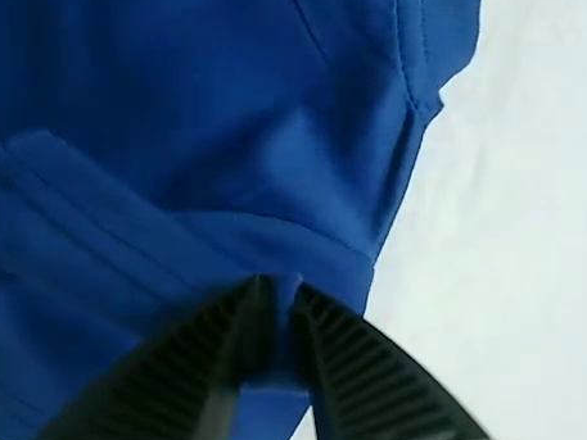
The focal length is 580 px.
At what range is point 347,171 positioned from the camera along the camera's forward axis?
0.181 meters

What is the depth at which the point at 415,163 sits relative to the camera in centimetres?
20.2

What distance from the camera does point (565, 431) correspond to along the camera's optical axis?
22.3 centimetres

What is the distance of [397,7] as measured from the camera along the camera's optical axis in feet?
0.567

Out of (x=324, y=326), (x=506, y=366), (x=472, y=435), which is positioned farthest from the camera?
(x=506, y=366)

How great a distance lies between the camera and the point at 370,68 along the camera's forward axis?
177 mm

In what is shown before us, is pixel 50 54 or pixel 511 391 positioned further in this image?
pixel 511 391

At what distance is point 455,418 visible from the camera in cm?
8.8

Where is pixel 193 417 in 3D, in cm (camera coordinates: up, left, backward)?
(-3.0, 1.5, -9.0)

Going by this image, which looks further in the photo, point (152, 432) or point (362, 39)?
point (362, 39)

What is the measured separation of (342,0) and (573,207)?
0.375ft

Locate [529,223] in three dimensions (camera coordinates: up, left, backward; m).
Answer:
(-0.001, -0.087, -0.211)

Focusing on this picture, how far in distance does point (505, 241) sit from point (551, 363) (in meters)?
0.051

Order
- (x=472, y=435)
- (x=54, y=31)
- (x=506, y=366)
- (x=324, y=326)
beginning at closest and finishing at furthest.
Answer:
(x=472, y=435) → (x=324, y=326) → (x=54, y=31) → (x=506, y=366)

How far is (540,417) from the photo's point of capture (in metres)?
0.221

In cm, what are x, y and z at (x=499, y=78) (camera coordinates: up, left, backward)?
(5.0, -7.3, -20.2)

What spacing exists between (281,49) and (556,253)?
0.411 ft

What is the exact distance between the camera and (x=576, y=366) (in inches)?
8.67

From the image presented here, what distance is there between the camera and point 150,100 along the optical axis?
0.579 feet

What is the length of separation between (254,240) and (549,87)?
4.72 inches

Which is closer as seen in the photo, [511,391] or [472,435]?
[472,435]

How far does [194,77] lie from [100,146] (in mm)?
36

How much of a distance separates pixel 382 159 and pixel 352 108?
0.73 inches
